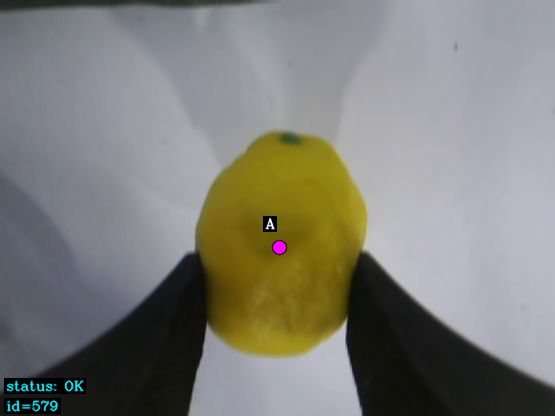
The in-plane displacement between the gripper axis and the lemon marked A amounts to 0.1 centimeters to the right and 1.9 centimeters up.
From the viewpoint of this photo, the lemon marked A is 10.2 centimeters away.
